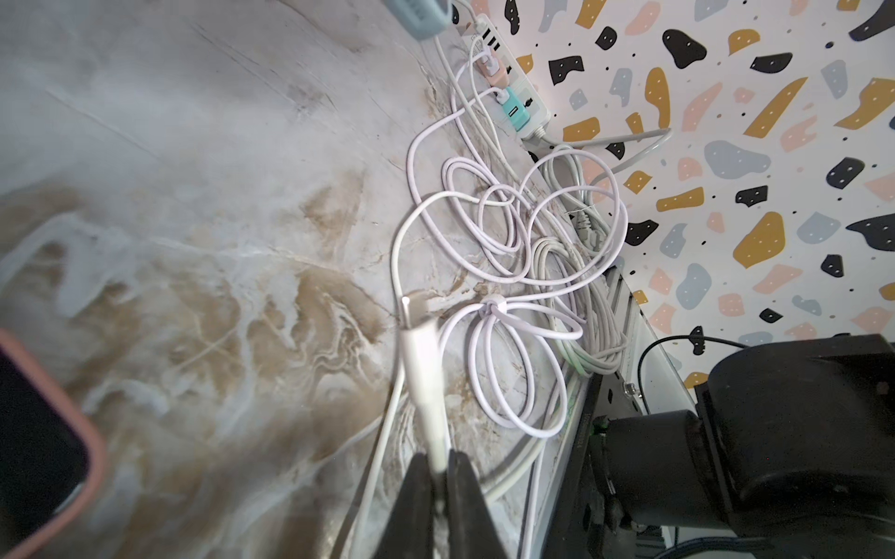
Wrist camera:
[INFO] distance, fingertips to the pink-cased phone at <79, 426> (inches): 3.5
